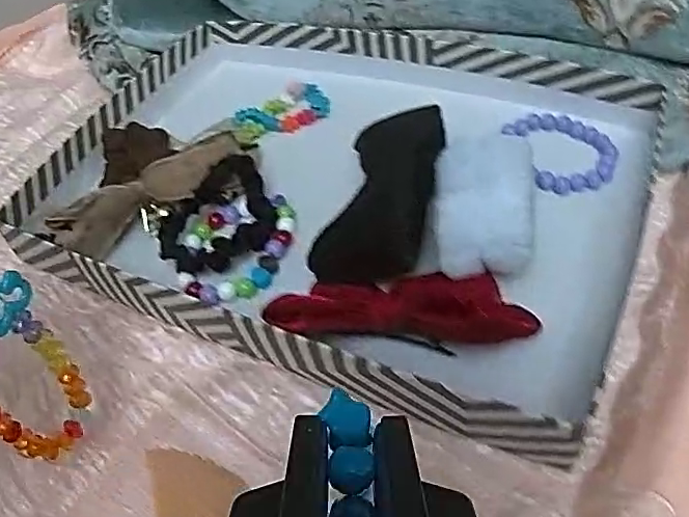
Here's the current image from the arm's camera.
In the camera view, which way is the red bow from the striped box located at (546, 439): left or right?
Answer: left
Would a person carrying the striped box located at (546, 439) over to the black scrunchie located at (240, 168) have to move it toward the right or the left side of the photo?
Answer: left
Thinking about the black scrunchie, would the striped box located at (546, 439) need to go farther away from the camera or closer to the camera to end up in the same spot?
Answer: farther
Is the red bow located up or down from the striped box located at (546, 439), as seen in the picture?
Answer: up
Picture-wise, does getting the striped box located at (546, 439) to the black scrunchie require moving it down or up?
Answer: up
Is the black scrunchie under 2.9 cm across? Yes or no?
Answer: no
